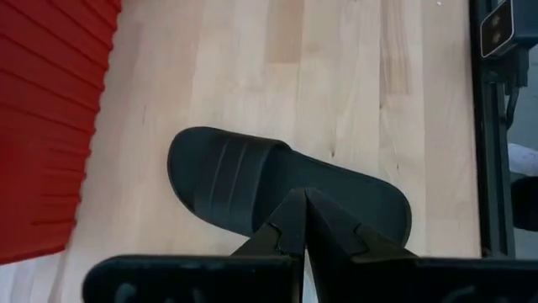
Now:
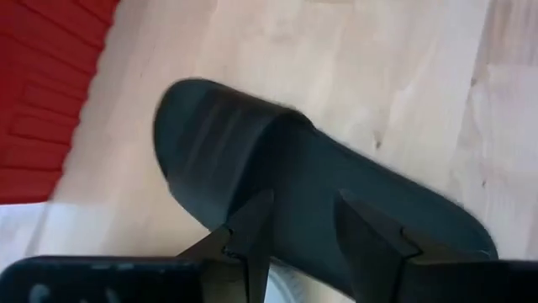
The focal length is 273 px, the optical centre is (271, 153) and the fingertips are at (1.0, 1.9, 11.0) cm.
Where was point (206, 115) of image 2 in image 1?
[219, 154]
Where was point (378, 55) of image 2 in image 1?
[322, 95]
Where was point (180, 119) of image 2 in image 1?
[192, 160]
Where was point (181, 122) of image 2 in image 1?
[193, 161]
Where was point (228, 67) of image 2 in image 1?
[217, 113]
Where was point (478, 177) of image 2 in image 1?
[394, 163]
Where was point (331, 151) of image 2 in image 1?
[306, 163]
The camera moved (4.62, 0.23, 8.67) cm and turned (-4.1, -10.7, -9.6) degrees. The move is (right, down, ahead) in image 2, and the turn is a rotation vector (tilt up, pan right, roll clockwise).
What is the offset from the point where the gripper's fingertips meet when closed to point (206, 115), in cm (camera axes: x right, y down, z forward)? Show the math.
In image 1: (219, 154)
Lens distortion: small
Without the rotation = (219, 154) rotated by (4.1, 10.7, 9.6) degrees = (272, 130)
Parallax in x = 272 - 206 = 66 px
Pixels from centre = 272 - 271 = 1 px
Depth = (focal length * move right - pixels from centre * move ahead) / parallax = (273 * 4.62 - 1 * 8.67) / 66 = (1261.26 - 8.67) / 66 = 1252.59 / 66 = 19.0 cm
Right of the camera = (x - centre x) * depth / focal length = (206 - 271) * 19.0 / 273 = -4.5 cm
Down from the camera = (y - centre y) * depth / focal length = (115 - 153) * 19.0 / 273 = -2.6 cm
Offset = (right, down, depth) - fingertips = (-4.5, -2.6, 19.0) - (1.0, 1.9, 11.0) = (-5.5, -4.5, 8.0) cm
Between the fingers? no
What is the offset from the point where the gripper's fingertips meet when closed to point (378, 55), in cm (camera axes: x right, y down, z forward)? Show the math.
In image 1: (322, 95)
Lens distortion: small
Without the rotation = (322, 95) rotated by (4.1, 10.7, 9.6) degrees = (390, 85)
Parallax in y = 85 - 55 = 30 px
Pixels from centre = 85 - 153 = -68 px
Depth = (focal length * move down - pixels from centre * move ahead) / parallax = (273 * 0.23 - (-68) * 8.67) / 30 = (62.79 - (-589.56)) / 30 = 652.35 / 30 = 21.7 cm
Right of the camera = (x - centre x) * depth / focal length = (378 - 271) * 21.7 / 273 = 8.5 cm
Down from the camera = (y - centre y) * depth / focal length = (55 - 153) * 21.7 / 273 = -7.8 cm
Offset = (right, down, depth) - fingertips = (8.5, -7.8, 21.7) - (1.0, 1.9, 11.0) = (7.5, -9.7, 10.7) cm
Between the fingers? no
